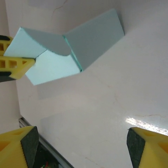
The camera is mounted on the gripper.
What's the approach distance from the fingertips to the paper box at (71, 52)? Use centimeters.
6.5 cm

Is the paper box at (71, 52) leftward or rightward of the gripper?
left

